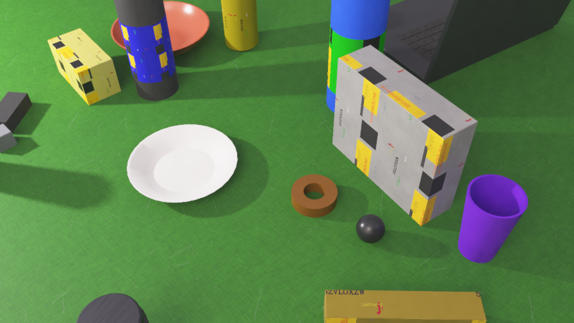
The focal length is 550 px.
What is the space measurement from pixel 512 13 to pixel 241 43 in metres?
0.499

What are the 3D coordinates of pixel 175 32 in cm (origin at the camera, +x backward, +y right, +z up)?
(-113.3, -22.9, 26.4)

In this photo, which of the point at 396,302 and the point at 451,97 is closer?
the point at 396,302

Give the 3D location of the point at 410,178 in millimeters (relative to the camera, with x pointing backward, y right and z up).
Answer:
(-753, 169, -23)

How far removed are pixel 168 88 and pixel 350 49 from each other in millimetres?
334

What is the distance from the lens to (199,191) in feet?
2.680

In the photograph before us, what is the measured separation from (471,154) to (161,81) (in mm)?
533

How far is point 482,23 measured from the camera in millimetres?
955

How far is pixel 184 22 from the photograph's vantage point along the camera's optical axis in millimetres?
1142

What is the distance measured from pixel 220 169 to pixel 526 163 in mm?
478

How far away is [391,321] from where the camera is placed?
637mm

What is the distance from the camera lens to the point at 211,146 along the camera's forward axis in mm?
887

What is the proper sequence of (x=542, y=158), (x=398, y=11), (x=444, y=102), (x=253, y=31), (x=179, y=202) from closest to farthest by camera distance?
1. (x=444, y=102)
2. (x=179, y=202)
3. (x=542, y=158)
4. (x=253, y=31)
5. (x=398, y=11)

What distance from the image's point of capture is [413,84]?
737mm

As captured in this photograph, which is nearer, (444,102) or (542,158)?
(444,102)

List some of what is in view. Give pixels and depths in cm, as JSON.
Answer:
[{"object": "block", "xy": [14, 109], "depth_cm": 93.1}, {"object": "laptop", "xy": [462, 31], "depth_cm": 93.6}, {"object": "ball", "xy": [370, 228], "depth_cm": 73.6}]

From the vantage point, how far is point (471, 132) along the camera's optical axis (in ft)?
2.277

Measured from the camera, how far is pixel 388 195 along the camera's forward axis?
2.692 ft
